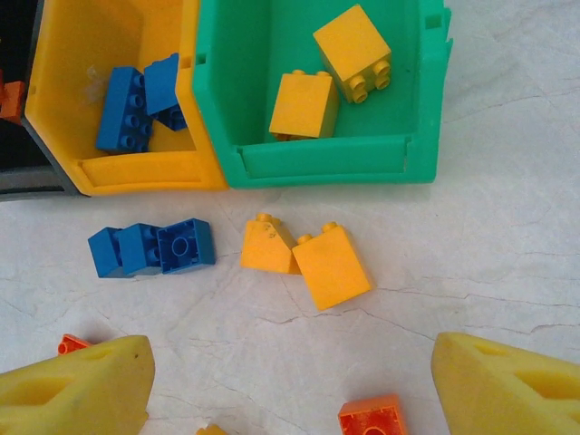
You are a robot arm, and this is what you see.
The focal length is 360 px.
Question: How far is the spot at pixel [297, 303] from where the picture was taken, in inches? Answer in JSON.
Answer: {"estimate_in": 9.0}

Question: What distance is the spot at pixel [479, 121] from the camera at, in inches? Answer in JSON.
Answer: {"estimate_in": 8.3}

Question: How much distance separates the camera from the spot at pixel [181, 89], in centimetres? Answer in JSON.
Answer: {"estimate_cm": 18.5}

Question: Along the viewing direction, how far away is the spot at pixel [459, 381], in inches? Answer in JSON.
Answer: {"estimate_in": 3.2}

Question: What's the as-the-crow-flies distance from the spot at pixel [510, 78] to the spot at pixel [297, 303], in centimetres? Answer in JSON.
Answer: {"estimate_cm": 18.7}

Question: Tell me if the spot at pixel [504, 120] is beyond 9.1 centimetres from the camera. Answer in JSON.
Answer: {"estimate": true}

